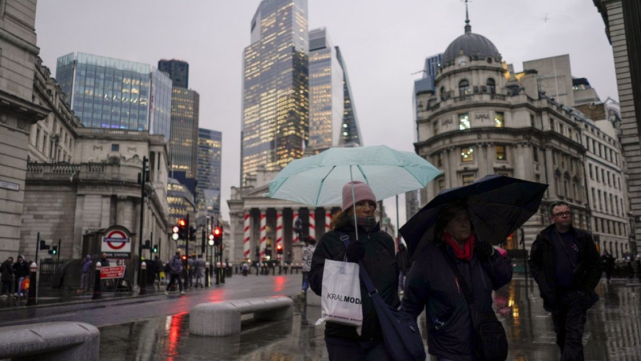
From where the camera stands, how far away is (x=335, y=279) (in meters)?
3.47

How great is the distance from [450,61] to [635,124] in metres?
35.9

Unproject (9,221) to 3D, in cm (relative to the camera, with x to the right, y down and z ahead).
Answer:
(-1324, 172, 2002)

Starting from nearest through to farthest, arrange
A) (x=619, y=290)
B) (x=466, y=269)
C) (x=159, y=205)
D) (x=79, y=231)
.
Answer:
1. (x=466, y=269)
2. (x=619, y=290)
3. (x=79, y=231)
4. (x=159, y=205)

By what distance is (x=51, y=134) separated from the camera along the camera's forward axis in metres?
51.2

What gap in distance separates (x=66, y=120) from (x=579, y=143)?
6636 cm

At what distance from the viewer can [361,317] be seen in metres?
3.38

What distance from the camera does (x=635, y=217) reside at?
25830 millimetres

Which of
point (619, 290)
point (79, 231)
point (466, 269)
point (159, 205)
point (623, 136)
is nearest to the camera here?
point (466, 269)

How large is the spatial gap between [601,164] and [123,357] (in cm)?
7871

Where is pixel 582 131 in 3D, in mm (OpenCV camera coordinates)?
(36820, -6897, 66450)

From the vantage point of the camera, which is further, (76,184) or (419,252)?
(76,184)

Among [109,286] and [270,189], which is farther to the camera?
[109,286]

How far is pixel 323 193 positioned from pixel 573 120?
224 ft

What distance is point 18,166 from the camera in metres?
20.5

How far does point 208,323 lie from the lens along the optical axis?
8896mm

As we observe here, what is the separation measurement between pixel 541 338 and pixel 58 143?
189 ft

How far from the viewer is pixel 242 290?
78.8 ft

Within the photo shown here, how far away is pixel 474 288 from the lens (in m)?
3.52

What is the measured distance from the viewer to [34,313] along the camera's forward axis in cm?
1319

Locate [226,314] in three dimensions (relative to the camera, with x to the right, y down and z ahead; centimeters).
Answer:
(-177, 253, 894)

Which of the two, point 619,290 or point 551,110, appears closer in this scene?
point 619,290

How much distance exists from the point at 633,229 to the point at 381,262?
251 ft
